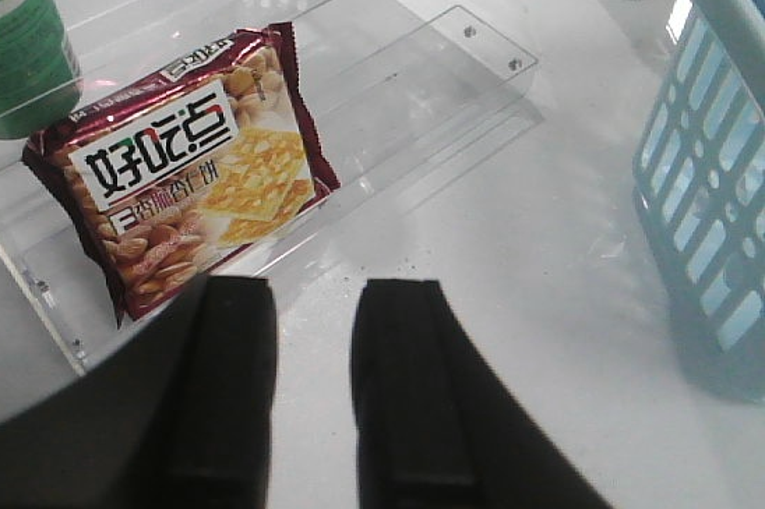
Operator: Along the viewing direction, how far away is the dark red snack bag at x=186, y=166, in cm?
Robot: 33.8 centimeters
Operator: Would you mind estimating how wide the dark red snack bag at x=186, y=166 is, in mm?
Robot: 132 millimeters
